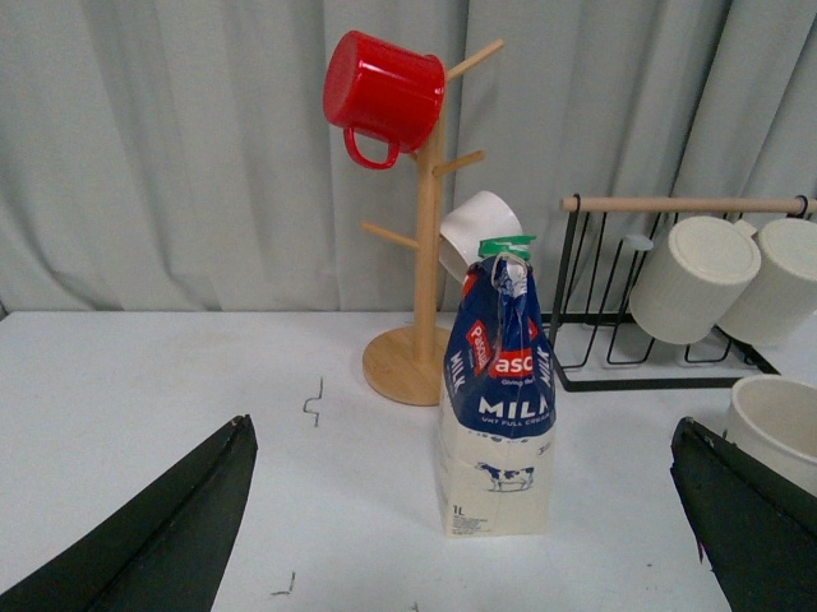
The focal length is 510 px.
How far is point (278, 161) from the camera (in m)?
0.508
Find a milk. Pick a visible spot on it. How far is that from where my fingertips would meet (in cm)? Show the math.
Where the fingertips would meet: at (453, 421), depth ≈ 10.2 cm
Milk: at (501, 397), depth ≈ 29.5 cm
Ahead = object depth - fingertip depth = 29.5 - 10.2 = 19.3 cm
Right of the fingertips ≈ 4.4 cm
Down from the fingertips ≈ 2.7 cm
Total distance = sqrt(ahead^2 + right^2 + down^2) = sqrt(19.3^2 + 4.4^2 + 2.7^2) = 20.0 cm
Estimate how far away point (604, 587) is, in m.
0.337
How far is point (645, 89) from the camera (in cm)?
48.3
